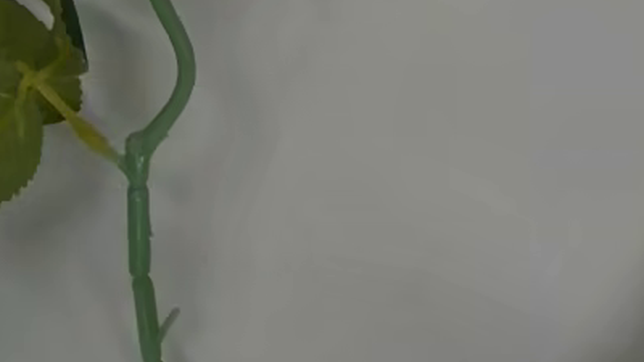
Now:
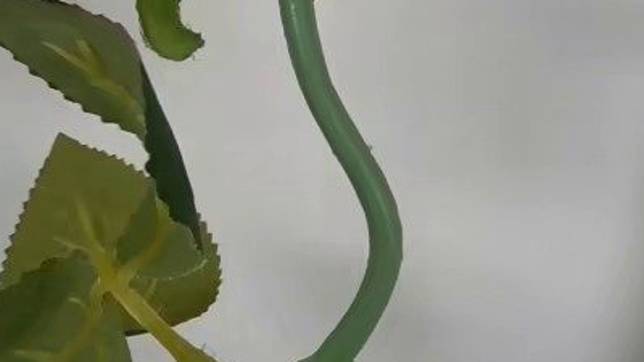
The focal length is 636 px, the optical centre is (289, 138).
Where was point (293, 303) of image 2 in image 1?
[259, 224]
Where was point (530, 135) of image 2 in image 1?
[593, 96]
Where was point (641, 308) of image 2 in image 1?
[636, 308]
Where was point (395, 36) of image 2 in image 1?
out of view
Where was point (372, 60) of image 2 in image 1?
out of view
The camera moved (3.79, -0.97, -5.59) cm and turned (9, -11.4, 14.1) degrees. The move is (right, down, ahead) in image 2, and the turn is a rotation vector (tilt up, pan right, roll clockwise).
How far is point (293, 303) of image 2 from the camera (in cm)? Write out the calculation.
Same point in image 1: (259, 224)
Lens distortion: small
Corrected for the turn = (259, 224) rotated by (-9, 11.4, -14.1) degrees = (422, 319)
Disparity in x = 422 - 293 = 129 px
Pixels from centre = 422 - 289 = 133 px
Depth = (focal length * move right - pixels from centre * move ahead) / disparity = (636 * 3.79 - 133 * (-5.59)) / 129 = (2410.44 - (-743.47)) / 129 = 3153.91 / 129 = 24.4 cm
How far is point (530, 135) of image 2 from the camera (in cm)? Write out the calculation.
Same point in image 1: (593, 96)
Lens distortion: small
Corrected for the turn = (593, 96) rotated by (-9, 11.4, -14.1) degrees = (753, 98)
Disparity in x = 753 - 530 = 223 px
Pixels from centre = 753 - 289 = 464 px
Depth = (focal length * move right - pixels from centre * move ahead) / disparity = (636 * 3.79 - 464 * (-5.59)) / 223 = (2410.44 - (-2593.76)) / 223 = 5004.2 / 223 = 22.4 cm
